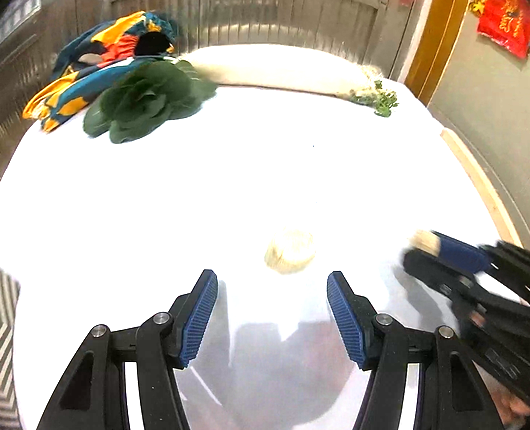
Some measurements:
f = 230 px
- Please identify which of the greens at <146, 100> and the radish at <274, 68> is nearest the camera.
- the greens
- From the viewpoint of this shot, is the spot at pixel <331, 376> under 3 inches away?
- no
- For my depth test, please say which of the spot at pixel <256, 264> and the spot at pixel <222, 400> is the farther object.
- the spot at pixel <256, 264>
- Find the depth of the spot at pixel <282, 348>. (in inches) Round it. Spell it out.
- four inches
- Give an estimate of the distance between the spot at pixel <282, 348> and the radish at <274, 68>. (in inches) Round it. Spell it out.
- twelve inches
